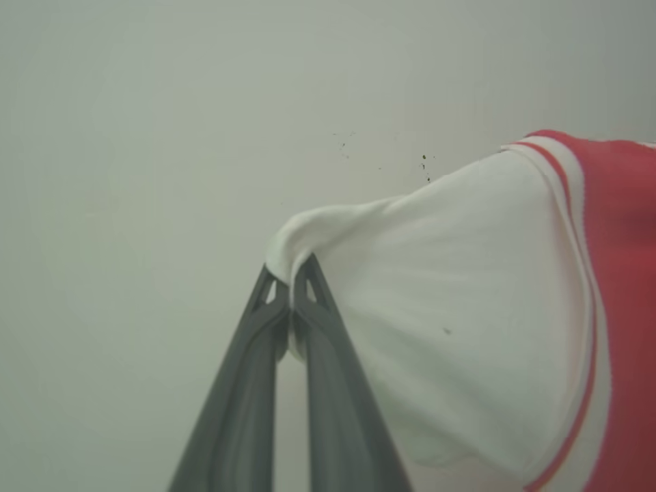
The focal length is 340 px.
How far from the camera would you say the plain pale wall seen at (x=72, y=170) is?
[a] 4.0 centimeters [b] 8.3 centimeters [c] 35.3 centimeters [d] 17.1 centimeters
c
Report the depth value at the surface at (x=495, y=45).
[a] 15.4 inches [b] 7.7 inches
a
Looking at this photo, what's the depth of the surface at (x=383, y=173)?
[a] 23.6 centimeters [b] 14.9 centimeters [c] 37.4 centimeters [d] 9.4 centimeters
c
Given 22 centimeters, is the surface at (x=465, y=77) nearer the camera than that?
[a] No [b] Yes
a
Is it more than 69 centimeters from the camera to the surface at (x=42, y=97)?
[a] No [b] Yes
a
